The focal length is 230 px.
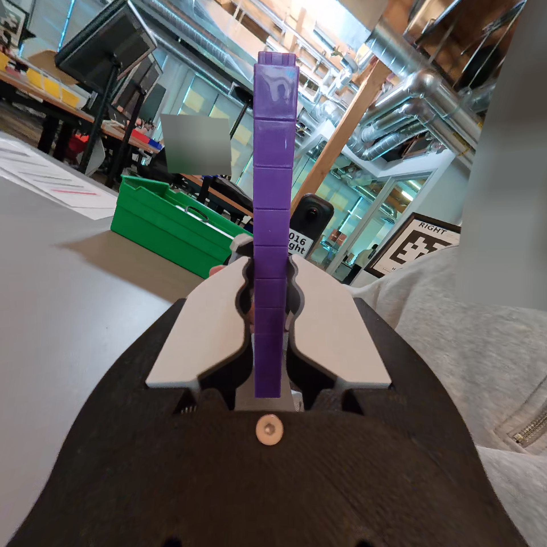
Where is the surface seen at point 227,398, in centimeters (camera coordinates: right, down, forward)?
(-4.6, 12.5, 23.0)

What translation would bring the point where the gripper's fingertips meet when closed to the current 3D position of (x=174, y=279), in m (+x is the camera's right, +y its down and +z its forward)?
(-0.170, 0.020, 0.252)

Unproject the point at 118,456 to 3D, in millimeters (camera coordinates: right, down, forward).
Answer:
(-31, 37, 46)

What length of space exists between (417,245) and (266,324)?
3.016 ft

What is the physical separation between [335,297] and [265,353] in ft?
0.248

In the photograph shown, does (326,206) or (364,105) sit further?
(364,105)

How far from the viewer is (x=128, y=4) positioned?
0.740 meters

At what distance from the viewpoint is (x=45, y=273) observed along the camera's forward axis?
0.251 m

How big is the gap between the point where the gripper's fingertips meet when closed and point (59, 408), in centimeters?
17.7

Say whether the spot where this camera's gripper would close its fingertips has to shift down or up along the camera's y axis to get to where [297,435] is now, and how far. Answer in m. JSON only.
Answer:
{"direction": "down", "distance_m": 0.044}

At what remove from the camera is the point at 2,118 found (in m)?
3.238

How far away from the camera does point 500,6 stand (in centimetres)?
205.4

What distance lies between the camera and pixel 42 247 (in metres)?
0.285

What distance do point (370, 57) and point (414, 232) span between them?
8.898 ft

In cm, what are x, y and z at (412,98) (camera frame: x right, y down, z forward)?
(138.6, -174.8, 229.6)

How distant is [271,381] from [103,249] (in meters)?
0.349

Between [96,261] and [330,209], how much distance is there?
0.326 metres

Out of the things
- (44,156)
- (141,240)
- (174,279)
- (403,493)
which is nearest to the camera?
(403,493)

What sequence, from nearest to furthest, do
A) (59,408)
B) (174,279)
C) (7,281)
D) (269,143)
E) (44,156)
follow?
(269,143)
(59,408)
(7,281)
(174,279)
(44,156)

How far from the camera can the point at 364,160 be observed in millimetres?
3976

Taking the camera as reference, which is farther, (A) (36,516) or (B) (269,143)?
(B) (269,143)

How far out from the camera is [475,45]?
241.6 cm

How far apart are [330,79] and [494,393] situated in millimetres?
4678

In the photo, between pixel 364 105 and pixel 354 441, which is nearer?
pixel 354 441

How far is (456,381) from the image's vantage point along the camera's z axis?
237 millimetres

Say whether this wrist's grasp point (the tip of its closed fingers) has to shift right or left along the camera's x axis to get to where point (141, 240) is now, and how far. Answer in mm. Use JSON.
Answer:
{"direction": "left", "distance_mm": 248}

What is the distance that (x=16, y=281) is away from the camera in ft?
0.732
